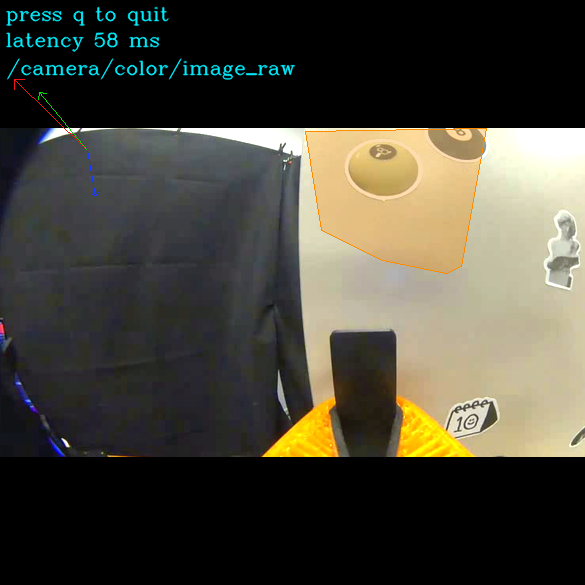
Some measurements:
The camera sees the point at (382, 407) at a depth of 102 mm.
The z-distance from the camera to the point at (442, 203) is 126 mm.
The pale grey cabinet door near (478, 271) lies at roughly 118 mm from the camera.
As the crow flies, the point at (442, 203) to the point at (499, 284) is 68 mm.
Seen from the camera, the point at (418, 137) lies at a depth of 129 mm.
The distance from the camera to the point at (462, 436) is 123 mm.
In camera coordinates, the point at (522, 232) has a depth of 105 mm.
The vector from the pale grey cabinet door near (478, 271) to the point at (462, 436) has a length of 136 mm.
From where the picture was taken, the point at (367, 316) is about 144 mm away.
